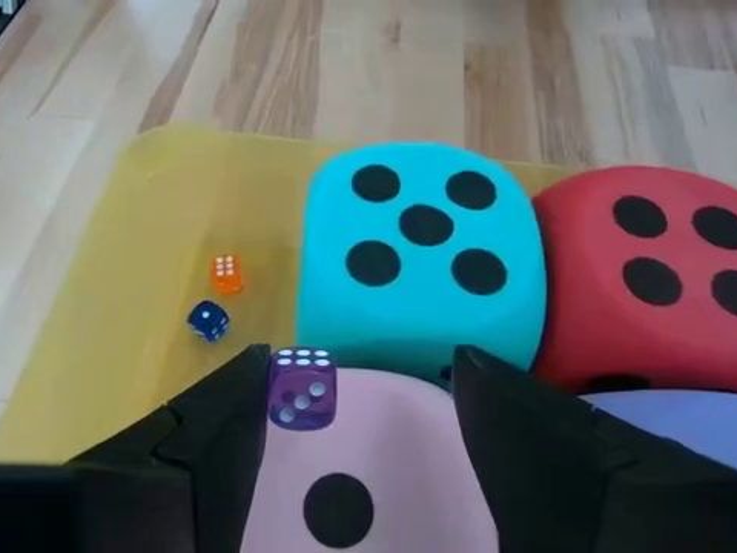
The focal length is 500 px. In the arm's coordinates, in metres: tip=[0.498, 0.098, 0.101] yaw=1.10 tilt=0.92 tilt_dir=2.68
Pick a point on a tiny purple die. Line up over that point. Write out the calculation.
Tiny purple die: at (303, 366)
Spot straight below the gripper: (357, 405)
Error right in the picture ≈ -0.013 m
Error up in the picture ≈ -0.002 m
Picture right, in the arm's axes = (cos(yaw), sin(yaw)) = (cos(1.10), sin(1.10)) = (0.454, 0.891)
Picture up, in the arm's axes = (-sin(yaw), cos(yaw)) = (-0.891, 0.454)
Move = error right * picture right + error up * picture up = -0.013 * (0.454, 0.891) + (-0.002) * (-0.891, 0.454) = (-0.004, -0.012) m
Goal = tip + move = (0.498, 0.098) + (-0.004, -0.012) = (0.494, 0.086) m
Distance to move = sqrt((-0.004)^2 + (-0.012)^2) = 0.013 m
Lined up to begin with (within 0.02 m)? 0.013 < 0.02, so yes
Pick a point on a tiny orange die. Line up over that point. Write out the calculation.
Tiny orange die: at (228, 274)
Spot straight below the gripper: (357, 405)
Error right in the picture ≈ -0.052 m
Error up in the picture ≈ 0.083 m
Picture right, in the arm's axes = (cos(yaw), sin(yaw)) = (cos(1.10), sin(1.10)) = (0.454, 0.891)
Picture up, in the arm's axes = (-sin(yaw), cos(yaw)) = (-0.891, 0.454)
Move = error right * picture right + error up * picture up = -0.052 * (0.454, 0.891) + 0.083 * (-0.891, 0.454) = (-0.098, -0.009) m
Goal = tip + move = (0.498, 0.098) + (-0.098, -0.009) = (0.400, 0.089) m
Distance to move = sqrt((-0.098)^2 + (-0.009)^2) = 0.098 m
Lined up to begin with (within 0.02 m)? 0.098 >= 0.02, so no
